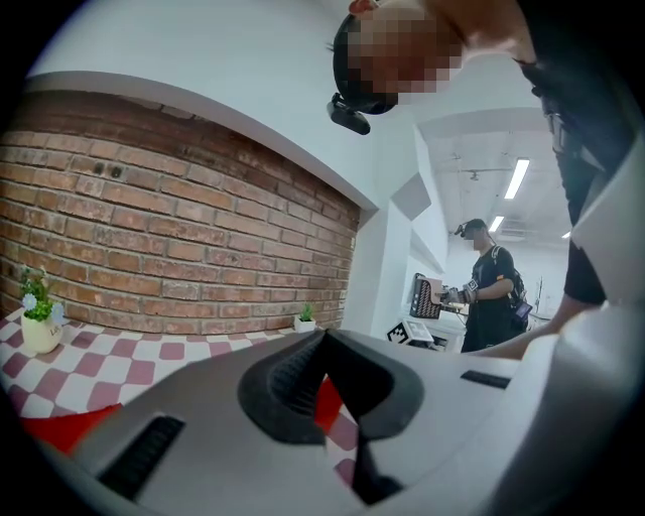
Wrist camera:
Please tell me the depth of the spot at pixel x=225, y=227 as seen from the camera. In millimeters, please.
About 429 millimeters.
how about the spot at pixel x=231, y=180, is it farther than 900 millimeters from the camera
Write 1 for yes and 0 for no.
0
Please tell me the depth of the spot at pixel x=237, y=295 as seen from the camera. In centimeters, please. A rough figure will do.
About 47 centimeters.
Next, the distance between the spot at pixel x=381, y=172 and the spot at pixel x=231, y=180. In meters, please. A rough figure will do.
About 0.79 meters.
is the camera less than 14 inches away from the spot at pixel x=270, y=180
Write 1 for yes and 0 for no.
0
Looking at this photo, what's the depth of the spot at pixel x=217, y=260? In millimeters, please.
About 420 millimeters.
